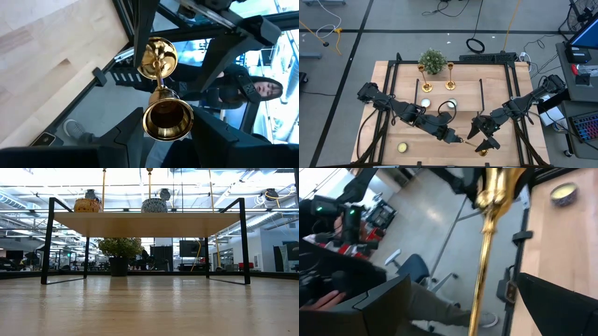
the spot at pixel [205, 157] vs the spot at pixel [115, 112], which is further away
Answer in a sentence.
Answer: The spot at pixel [115, 112] is deeper.
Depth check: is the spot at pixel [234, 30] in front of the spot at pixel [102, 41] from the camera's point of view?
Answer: yes
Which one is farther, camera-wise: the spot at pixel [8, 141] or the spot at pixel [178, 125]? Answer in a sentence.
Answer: The spot at pixel [8, 141] is the more distant one.
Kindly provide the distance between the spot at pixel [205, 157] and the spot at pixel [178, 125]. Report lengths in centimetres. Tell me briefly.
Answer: Best guess: 2.5 cm.
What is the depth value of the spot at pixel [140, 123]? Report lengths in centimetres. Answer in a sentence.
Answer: That's 8.5 cm.
